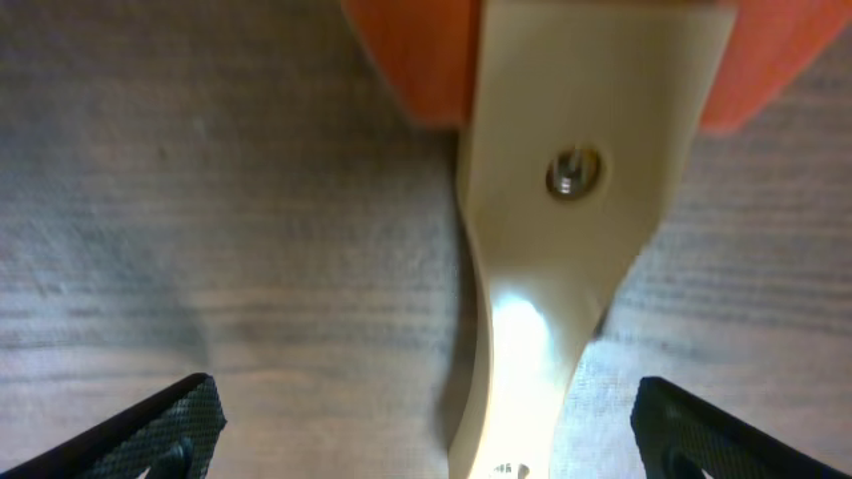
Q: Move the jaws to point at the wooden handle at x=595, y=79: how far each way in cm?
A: 2.5 centimeters to the right / 6.6 centimeters up
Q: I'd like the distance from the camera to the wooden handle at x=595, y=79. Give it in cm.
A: 6.1 centimeters
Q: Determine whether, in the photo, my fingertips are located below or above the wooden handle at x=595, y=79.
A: below
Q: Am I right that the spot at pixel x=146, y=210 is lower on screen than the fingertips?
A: no
